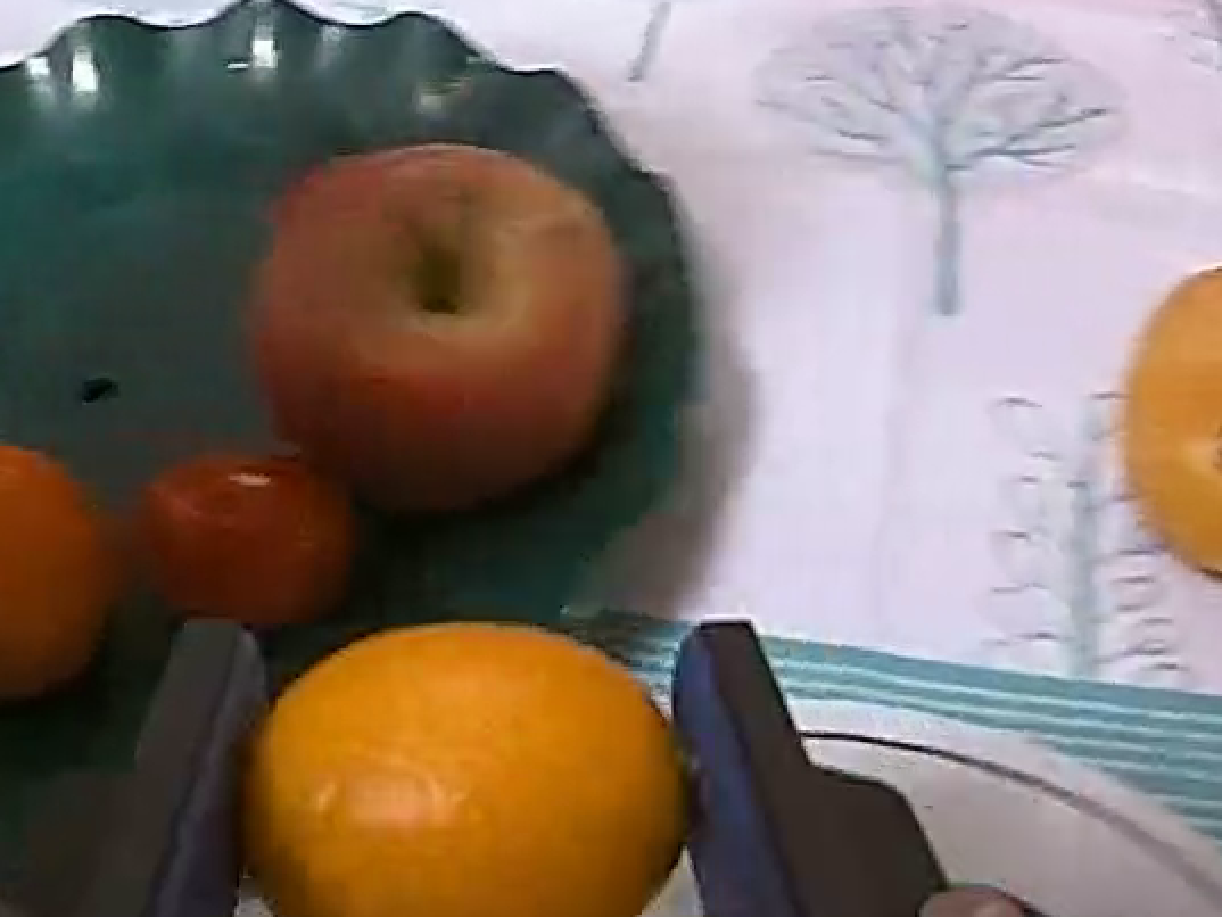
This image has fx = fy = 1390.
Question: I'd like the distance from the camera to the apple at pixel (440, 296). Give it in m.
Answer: 0.231 m or so.

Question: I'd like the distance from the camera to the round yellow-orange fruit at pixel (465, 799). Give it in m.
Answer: 0.099 m or so.

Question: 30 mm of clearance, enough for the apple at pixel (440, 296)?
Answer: No

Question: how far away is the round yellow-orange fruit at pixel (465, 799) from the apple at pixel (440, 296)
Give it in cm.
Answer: 13.7 cm

